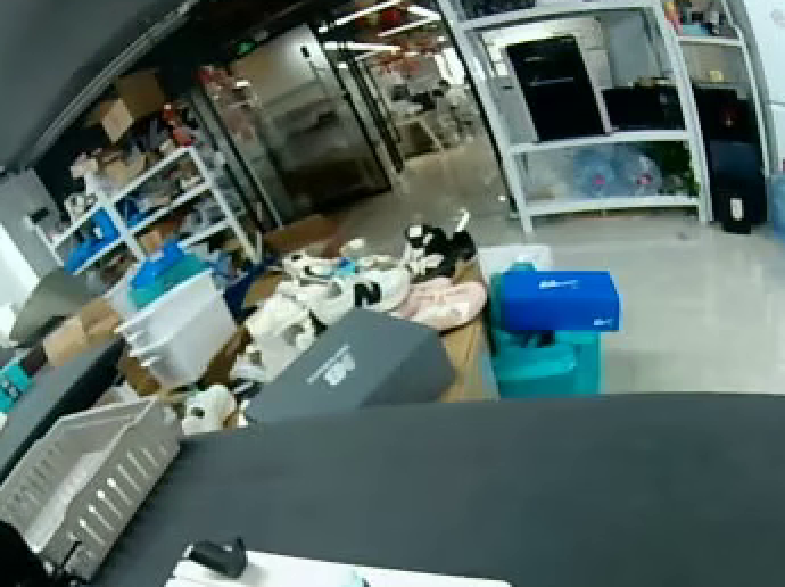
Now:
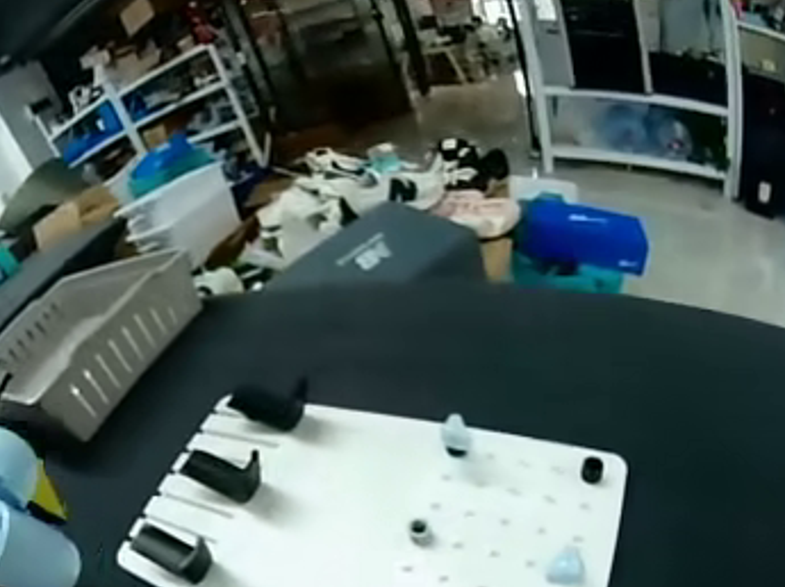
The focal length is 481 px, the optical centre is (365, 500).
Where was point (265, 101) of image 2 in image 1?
[249, 198]
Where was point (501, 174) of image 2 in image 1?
[468, 253]
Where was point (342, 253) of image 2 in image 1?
[312, 370]
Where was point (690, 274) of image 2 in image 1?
[679, 311]
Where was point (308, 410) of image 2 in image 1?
[251, 558]
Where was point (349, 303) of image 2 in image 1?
[294, 444]
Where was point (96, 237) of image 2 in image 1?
[97, 360]
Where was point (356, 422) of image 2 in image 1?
[287, 567]
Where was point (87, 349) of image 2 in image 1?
[80, 500]
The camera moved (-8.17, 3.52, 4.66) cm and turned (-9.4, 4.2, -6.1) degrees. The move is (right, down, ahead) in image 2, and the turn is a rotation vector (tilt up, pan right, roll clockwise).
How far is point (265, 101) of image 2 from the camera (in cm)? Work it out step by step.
Same point in image 1: (249, 198)
Lens distortion: too large to triangulate
Depth by eye ≈ 235.3 cm
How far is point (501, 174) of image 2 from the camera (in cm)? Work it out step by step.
Same point in image 1: (468, 253)
Lens distortion: too large to triangulate
Depth by eye ≈ 103.8 cm
